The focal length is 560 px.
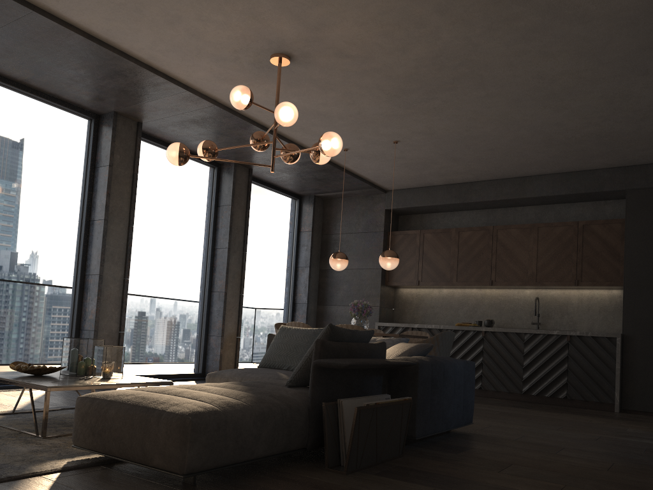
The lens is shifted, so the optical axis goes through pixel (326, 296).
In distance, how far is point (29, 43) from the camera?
15.6 ft

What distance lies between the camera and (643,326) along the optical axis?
6.78 meters

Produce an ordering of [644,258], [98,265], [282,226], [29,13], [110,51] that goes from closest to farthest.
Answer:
1. [29,13]
2. [110,51]
3. [98,265]
4. [644,258]
5. [282,226]

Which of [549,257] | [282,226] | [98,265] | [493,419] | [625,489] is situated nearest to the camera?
[625,489]

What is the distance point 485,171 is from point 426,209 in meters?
1.34

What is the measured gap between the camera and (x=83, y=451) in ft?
9.83

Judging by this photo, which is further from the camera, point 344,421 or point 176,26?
point 176,26

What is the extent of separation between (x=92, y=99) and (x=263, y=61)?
2.13 meters

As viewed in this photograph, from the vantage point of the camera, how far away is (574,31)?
4156mm

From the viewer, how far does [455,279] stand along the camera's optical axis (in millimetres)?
8319

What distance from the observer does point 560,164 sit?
23.5 ft

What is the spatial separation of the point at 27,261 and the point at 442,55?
4432mm

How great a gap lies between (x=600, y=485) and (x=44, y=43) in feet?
17.3

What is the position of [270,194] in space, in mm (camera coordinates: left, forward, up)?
(887, 8850, 1608)

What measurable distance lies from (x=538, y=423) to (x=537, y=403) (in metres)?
2.04

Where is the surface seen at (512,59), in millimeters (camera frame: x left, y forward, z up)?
(-1525, 4619, 1943)

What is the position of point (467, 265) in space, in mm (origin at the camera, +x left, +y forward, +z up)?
(-2067, 8241, 452)

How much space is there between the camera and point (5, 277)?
5.52 meters

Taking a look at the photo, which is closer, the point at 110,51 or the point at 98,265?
the point at 110,51

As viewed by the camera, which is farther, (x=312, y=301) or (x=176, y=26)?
(x=312, y=301)

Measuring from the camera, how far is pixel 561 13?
3.94m

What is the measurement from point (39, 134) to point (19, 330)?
6.57 ft

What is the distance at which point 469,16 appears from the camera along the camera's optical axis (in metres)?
4.05
